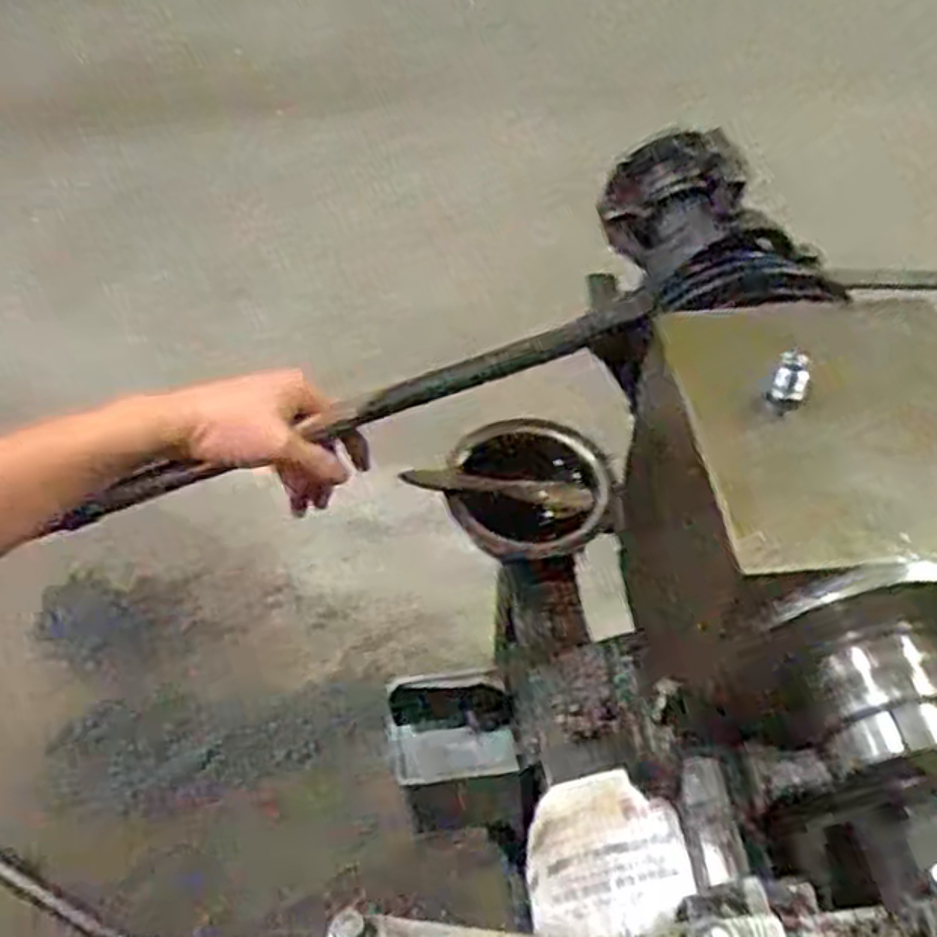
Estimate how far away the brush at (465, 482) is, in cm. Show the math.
Edge pixels: (405, 470), (595, 503)
Physical span across the view ≈ 15.1 cm
Span in the image = √((595 − 405)² + (503 − 470)²) = 193 px
Focal length ≈ 980 px
Depth = focal length × physical span ÷ span in the image = 980 × 15.1 ÷ 193 = 76.7 cm
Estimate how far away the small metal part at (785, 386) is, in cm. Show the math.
Edge pixels: (802, 352), (778, 414)
Physical span across the view ≈ 3.2 cm
Span in the image = √((802 − 778)² + (414 − 352)²) = 66 px
Depth = focal length × physical span ÷ span in the image = 980 × 3.2 ÷ 66 = 47.5 cm
